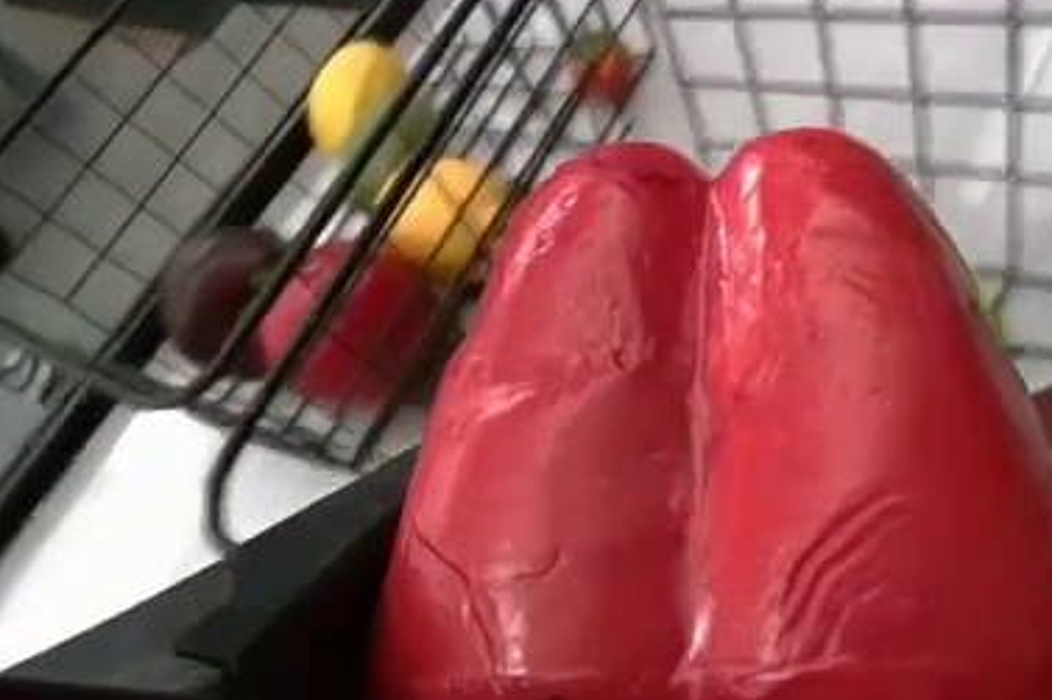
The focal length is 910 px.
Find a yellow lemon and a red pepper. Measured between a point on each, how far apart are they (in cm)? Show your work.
Yellow lemon: at (358, 79), depth ≈ 44.2 cm
Red pepper: at (749, 620), depth ≈ 6.5 cm
Offset in the image plane ≈ 20.4 cm
Depth offset = 44.2 - 6.5 = 37.7 cm
Distance = √(offset in the image plane² + depth offset²) = √(20.4² + 37.7²) = 42.9 cm
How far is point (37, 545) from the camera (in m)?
0.43
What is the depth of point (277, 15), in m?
2.39
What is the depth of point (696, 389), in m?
0.08
